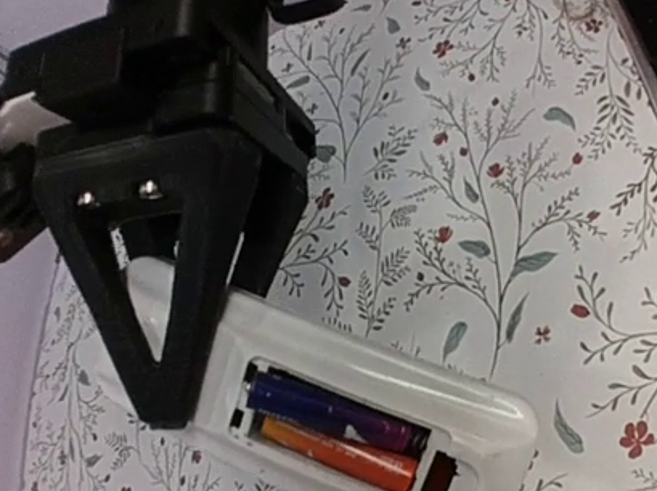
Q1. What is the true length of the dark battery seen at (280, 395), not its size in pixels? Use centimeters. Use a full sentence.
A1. The longest measurement of the dark battery seen at (280, 395) is around 4.7 centimeters.

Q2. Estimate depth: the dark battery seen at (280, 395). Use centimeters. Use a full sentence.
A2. Seen from the camera, the dark battery seen at (280, 395) lies at a depth of 13.2 centimeters.

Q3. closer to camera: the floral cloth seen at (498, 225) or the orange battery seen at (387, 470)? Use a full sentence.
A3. Between the floral cloth seen at (498, 225) and the orange battery seen at (387, 470), the lens is nearest to the orange battery.

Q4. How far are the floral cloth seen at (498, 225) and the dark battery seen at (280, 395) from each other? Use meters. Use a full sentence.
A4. The real-world distance between the floral cloth seen at (498, 225) and the dark battery seen at (280, 395) is approximately 0.241 meters.

